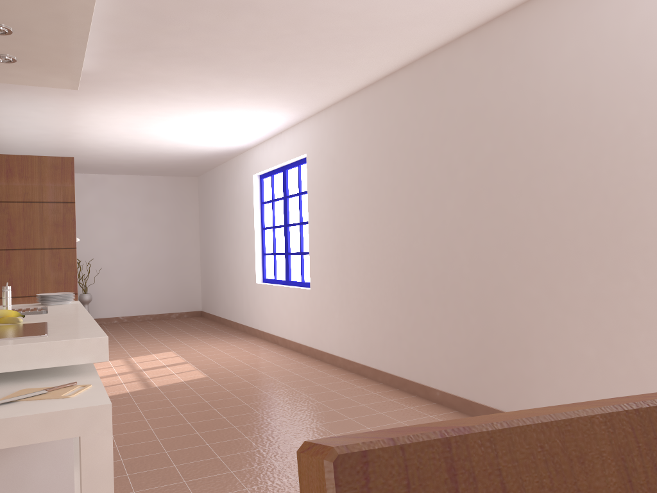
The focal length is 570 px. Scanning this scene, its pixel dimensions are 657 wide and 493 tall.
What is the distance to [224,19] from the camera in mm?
3365

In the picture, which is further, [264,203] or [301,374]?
[264,203]

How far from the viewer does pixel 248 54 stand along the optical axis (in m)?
3.98

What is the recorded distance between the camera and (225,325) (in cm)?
883

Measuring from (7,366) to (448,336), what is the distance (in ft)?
9.00

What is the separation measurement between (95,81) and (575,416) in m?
4.90

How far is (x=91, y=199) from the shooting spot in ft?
30.9

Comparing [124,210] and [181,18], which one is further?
[124,210]

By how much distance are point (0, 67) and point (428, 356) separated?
11.5 ft

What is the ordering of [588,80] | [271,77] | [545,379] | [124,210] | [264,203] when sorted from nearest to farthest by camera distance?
[588,80] < [545,379] < [271,77] < [264,203] < [124,210]

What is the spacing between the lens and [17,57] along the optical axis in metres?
3.50

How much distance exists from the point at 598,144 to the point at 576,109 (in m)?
0.24

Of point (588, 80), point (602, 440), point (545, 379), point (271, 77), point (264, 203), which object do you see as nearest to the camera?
point (602, 440)

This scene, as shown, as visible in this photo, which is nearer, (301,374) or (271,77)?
(271,77)

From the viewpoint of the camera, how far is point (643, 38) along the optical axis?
2625 millimetres

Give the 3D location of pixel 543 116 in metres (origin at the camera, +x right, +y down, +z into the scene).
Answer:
(1.19, -0.72, 3.16)

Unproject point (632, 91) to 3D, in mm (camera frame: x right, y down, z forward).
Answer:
(1433, -729, 2678)

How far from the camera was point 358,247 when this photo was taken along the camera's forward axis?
5048 millimetres

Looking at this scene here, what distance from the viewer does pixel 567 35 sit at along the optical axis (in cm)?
300

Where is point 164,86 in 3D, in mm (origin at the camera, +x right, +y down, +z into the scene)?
(-1342, -1311, 4659)

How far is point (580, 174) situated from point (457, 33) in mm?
1340

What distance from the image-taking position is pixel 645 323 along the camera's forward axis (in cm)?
265

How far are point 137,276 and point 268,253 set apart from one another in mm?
3455
